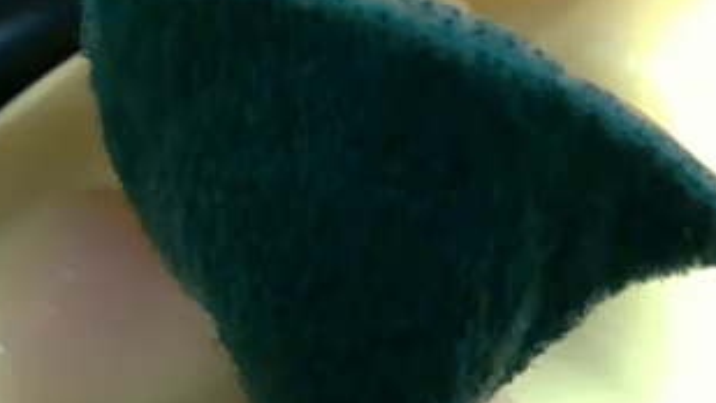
From the lens, the spot at column 654, row 318 is about eleven centimetres away.
In camera coordinates, the spot at column 615, row 12 has a depth of ten centimetres.
Measured from the camera, the closer of the spot at column 399, row 47 and the spot at column 691, row 45 is the spot at column 399, row 47.
Between the spot at column 691, row 45 and the spot at column 399, row 47, the distance is six centimetres.
The distance from the camera to the spot at column 121, row 246 exceeds that to the spot at column 339, row 147 by three centimetres.
The actual distance between the spot at column 339, row 147 and the spot at column 121, row 246 is close to four centimetres.
